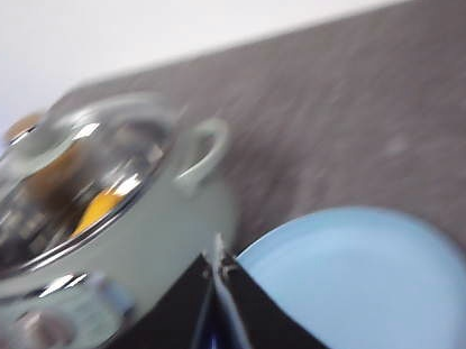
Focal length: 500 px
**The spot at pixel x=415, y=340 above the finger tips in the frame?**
No.

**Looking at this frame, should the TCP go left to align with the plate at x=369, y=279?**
No.

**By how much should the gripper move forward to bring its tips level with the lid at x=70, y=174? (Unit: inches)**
Something like 15.6 inches.

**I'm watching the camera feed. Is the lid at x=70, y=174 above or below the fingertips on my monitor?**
In the frame, the lid at x=70, y=174 is above the fingertips.

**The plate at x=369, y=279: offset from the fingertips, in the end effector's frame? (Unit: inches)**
Go 4.6 inches right, 5.7 inches down and 8.2 inches forward.

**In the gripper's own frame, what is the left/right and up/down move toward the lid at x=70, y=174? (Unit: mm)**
The in-plane displacement from the gripper axis to the lid at x=70, y=174 amounts to 157 millimeters left and 135 millimeters down.

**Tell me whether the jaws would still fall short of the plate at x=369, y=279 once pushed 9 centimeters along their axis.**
Yes.

